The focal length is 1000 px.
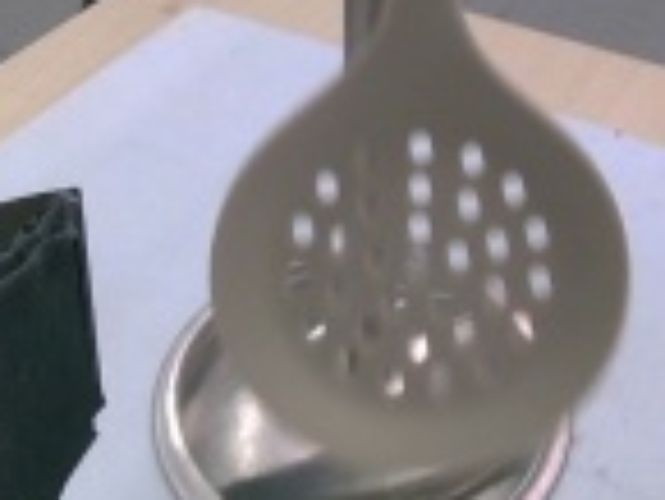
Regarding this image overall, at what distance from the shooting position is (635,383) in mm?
367

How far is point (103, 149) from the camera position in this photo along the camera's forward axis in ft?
1.55

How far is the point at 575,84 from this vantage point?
1.788 feet

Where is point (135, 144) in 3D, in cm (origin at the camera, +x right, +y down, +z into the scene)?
(-9.2, -5.0, 47.6)

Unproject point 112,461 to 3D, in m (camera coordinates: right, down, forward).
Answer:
(-0.073, 0.071, 0.345)

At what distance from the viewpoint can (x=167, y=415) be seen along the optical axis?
13.96 inches

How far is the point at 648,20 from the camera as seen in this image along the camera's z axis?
1.86 meters

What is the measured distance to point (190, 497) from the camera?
1.082ft

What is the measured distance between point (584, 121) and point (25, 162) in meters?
0.27

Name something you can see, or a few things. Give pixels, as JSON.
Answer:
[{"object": "spoon", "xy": [419, 263]}]

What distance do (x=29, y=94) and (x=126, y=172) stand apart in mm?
105

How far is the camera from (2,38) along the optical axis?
1743 millimetres

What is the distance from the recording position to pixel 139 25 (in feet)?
1.92
